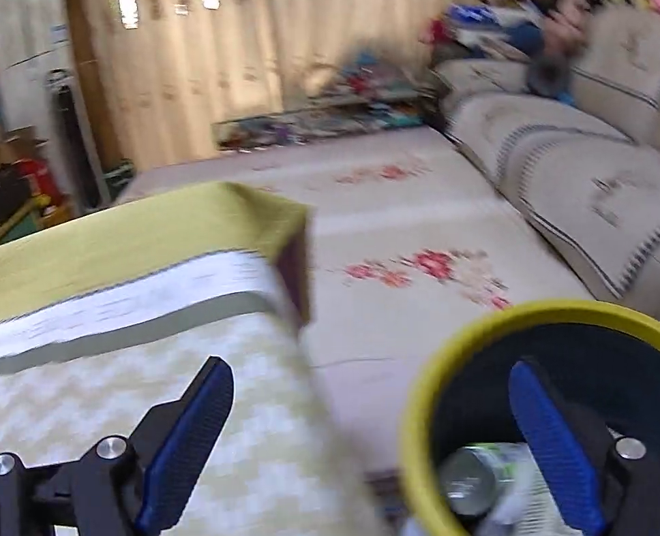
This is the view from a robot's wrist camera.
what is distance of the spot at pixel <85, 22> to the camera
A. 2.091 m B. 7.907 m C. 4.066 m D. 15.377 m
A.
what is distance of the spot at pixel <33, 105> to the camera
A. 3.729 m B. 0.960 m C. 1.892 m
C.
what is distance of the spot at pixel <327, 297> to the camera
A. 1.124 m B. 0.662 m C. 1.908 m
A.
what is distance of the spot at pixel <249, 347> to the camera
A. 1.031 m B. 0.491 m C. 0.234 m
C.
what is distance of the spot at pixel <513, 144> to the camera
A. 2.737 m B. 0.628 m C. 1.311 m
C.
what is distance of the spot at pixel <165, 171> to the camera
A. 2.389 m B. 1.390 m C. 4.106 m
A.
